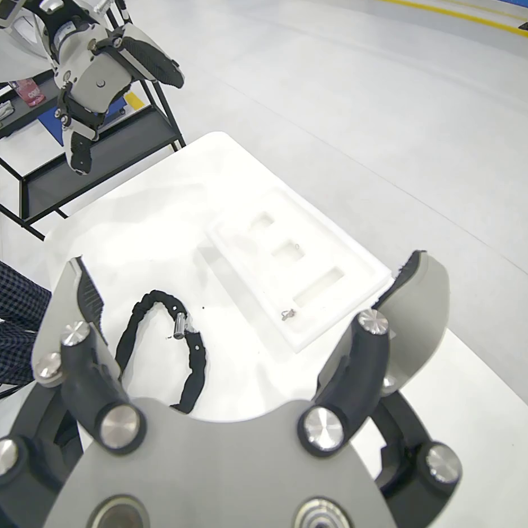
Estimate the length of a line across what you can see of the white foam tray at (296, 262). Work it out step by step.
Real span ≈ 20.5 cm
Edges: (250, 290), (337, 225)
Apparent span = √((337 - 250)² + (290 - 225)²) = 109 px
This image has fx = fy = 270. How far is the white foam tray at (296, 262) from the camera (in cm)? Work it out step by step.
Distance from the camera = focal length × real span / apparent span = 270 × 20.5 / 109 = 50.8 cm
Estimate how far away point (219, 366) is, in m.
0.455
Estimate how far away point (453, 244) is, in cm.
103.6
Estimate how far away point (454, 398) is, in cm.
35.4
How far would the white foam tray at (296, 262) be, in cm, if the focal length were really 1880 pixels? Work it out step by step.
Distance from the camera = focal length × real span / apparent span = 1880 × 20.5 / 109 = 353.6 cm
